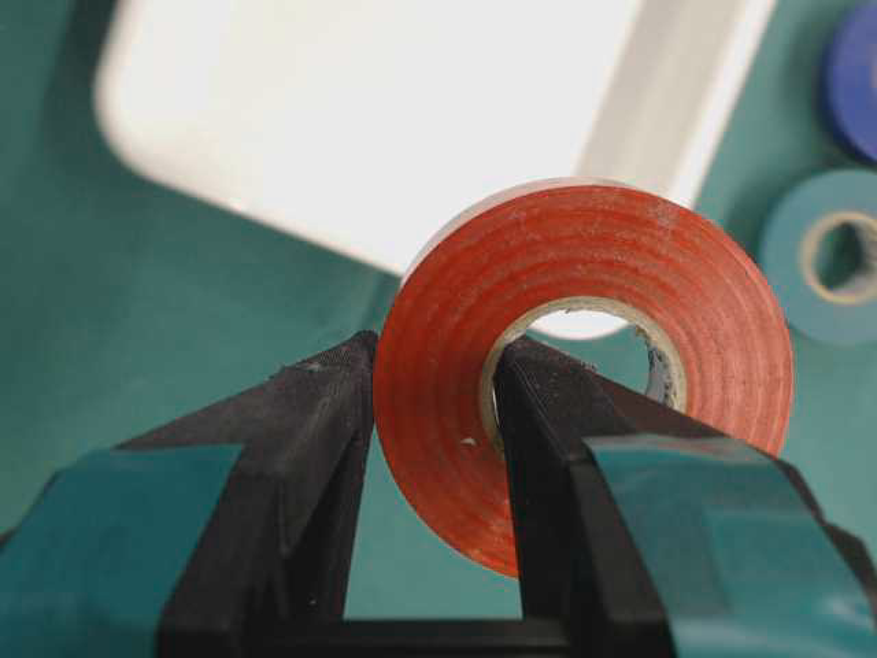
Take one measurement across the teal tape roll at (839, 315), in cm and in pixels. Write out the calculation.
Real span ≈ 6.8 cm
Edges: (818, 176), (818, 339)
Apparent span = 339 - 176 = 163 px
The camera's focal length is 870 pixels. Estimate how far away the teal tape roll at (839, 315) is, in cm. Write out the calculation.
Distance = focal length × real span / apparent span = 870 × 6.8 / 163 = 36.3 cm
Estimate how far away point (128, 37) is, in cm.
33.7
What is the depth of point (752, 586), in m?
0.071
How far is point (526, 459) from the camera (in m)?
0.117
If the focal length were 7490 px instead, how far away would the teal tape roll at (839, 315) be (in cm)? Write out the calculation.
Distance = focal length × real span / apparent span = 7490 × 6.8 / 163 = 312.5 cm
